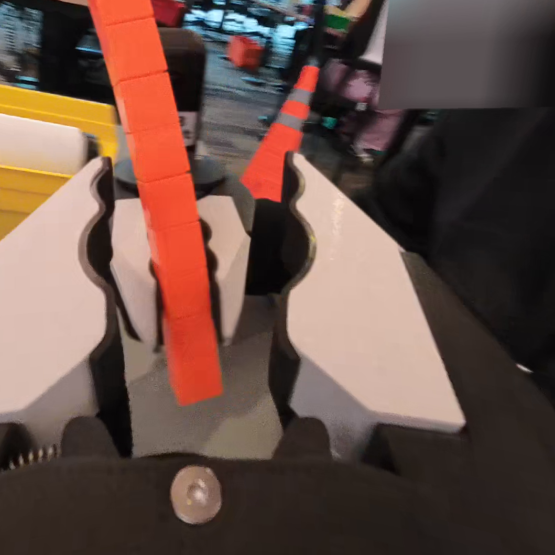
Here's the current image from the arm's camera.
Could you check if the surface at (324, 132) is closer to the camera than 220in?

yes

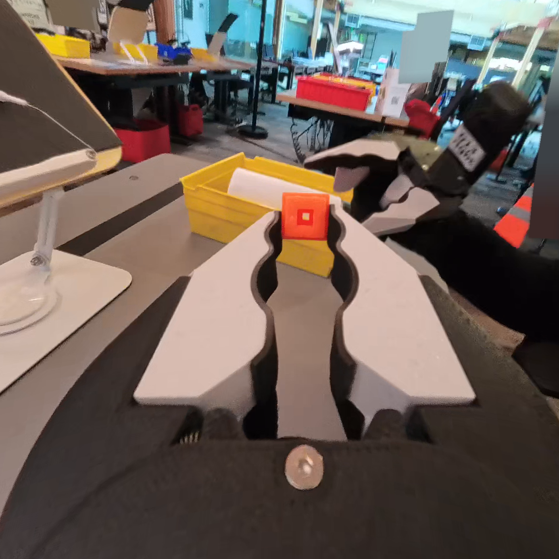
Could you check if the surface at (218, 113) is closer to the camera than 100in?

no

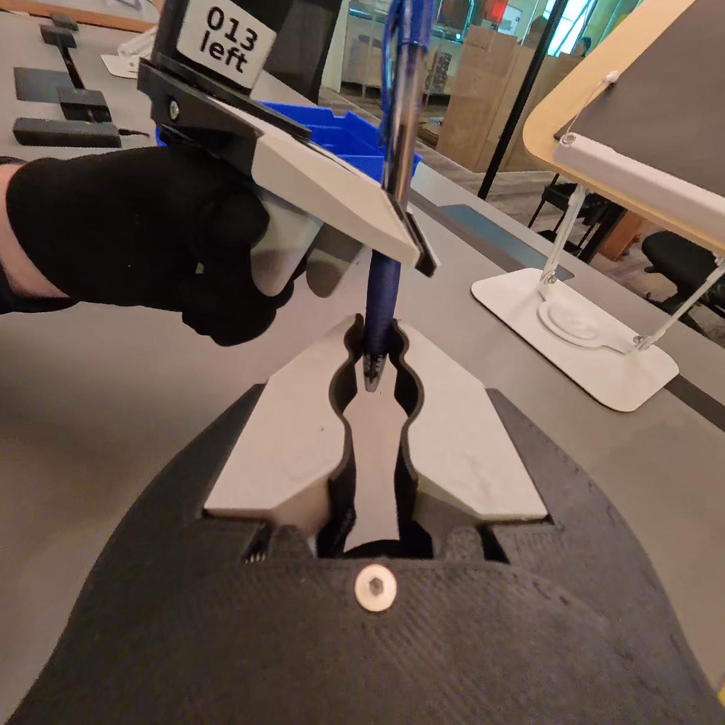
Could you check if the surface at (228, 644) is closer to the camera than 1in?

no

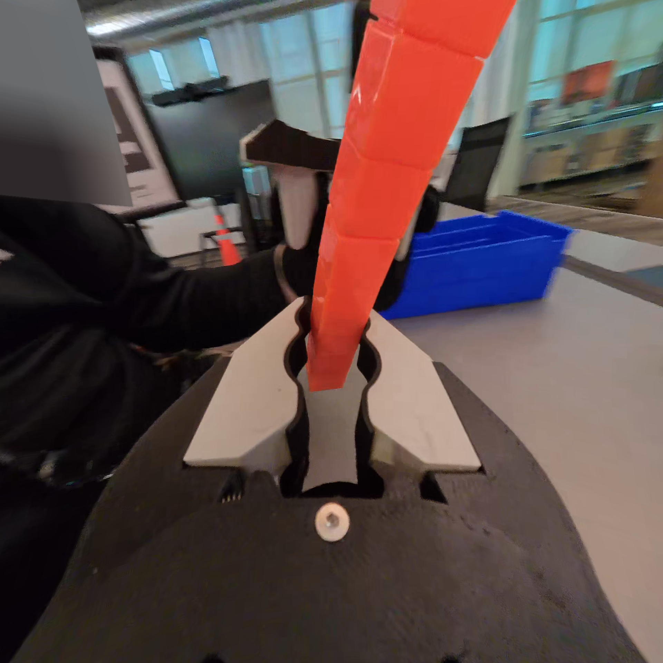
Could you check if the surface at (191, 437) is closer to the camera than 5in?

yes

